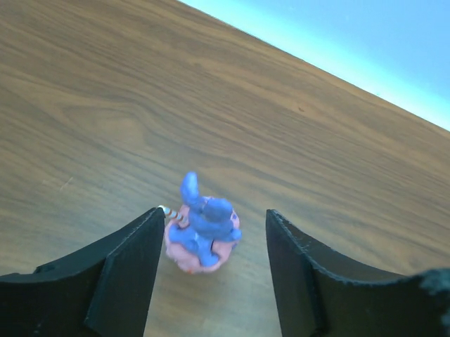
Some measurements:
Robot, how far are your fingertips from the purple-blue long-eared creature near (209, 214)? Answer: 20 millimetres
